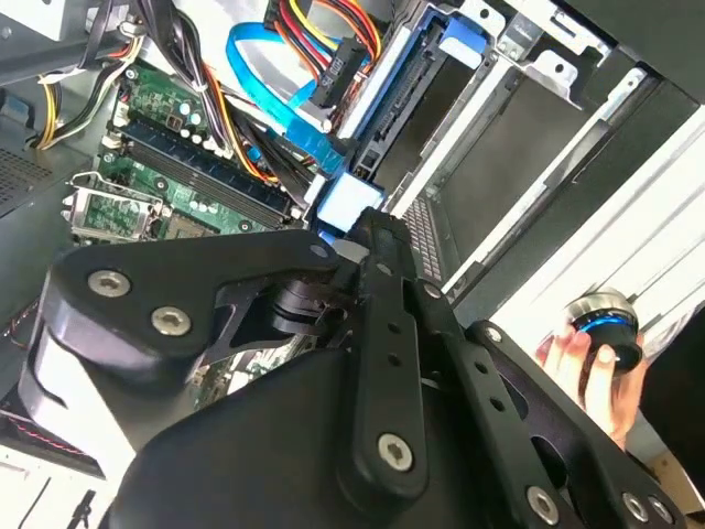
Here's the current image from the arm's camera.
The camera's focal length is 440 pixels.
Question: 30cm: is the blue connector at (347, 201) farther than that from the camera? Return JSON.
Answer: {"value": false}

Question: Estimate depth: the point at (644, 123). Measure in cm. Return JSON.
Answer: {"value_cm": 16.3}

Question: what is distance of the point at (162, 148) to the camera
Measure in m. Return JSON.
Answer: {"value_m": 0.318}

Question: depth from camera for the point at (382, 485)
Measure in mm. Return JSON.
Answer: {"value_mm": 57}

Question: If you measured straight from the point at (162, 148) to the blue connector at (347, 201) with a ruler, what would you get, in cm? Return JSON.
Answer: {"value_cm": 18.4}

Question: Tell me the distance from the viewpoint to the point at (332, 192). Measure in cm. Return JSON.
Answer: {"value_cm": 20.5}

